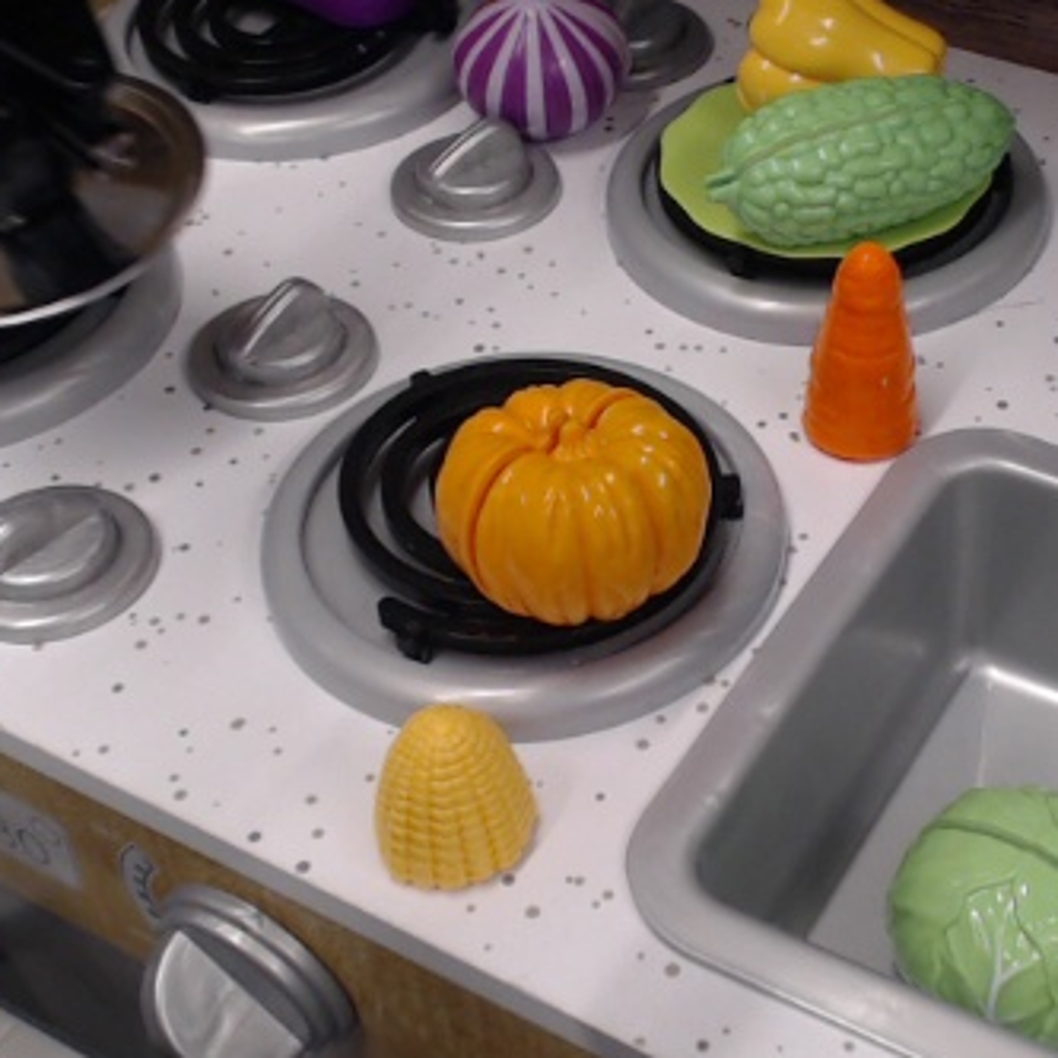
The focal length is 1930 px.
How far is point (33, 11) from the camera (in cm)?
44.0
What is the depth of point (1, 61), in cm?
44.7
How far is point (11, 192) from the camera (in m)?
0.468
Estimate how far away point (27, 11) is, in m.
0.439
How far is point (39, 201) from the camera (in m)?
0.486
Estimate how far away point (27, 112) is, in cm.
45.2
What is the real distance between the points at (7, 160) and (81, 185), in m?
0.033
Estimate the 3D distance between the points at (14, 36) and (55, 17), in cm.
1.1
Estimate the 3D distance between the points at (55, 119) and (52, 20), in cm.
2.2
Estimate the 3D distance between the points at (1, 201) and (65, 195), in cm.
2.3
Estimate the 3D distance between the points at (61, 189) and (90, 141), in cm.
5.3
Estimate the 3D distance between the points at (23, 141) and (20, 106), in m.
0.010
